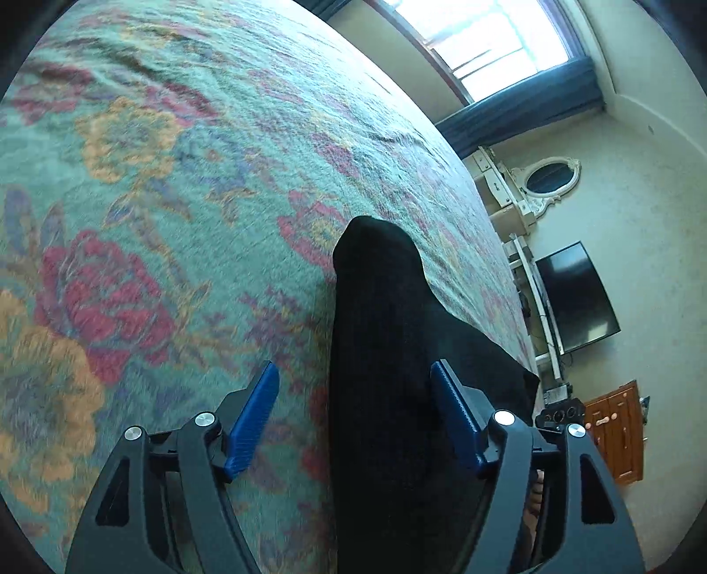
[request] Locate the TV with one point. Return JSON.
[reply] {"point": [574, 296]}
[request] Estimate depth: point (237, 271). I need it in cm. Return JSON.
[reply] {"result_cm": 13.3}
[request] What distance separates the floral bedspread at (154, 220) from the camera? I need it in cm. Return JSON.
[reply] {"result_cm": 10.4}
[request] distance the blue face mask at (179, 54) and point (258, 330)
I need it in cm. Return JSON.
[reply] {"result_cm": null}
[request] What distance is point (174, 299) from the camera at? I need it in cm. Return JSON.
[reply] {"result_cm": 10.2}
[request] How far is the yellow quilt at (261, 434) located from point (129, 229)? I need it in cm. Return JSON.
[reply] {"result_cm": null}
